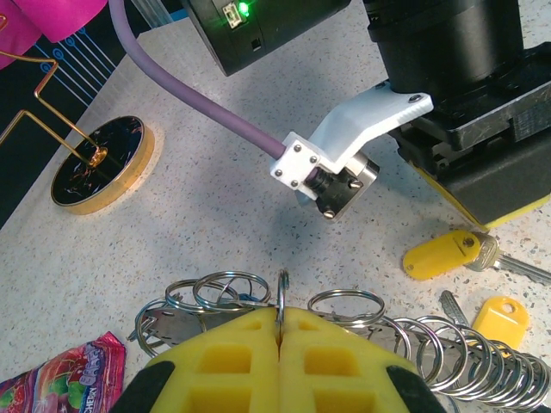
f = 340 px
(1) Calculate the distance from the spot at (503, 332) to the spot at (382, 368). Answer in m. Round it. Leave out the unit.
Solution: 0.16
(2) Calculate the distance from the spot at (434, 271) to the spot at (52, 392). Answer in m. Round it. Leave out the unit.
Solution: 0.29
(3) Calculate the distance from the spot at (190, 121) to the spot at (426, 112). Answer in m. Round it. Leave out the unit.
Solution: 0.35
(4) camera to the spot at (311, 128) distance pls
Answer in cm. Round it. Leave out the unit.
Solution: 34
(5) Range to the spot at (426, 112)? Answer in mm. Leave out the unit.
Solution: 145
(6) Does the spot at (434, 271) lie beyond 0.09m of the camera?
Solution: yes
